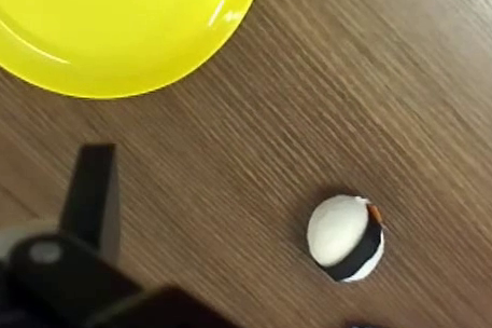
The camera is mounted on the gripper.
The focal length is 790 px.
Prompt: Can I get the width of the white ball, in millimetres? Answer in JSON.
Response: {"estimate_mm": 45}

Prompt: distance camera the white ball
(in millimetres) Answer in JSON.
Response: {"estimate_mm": 451}

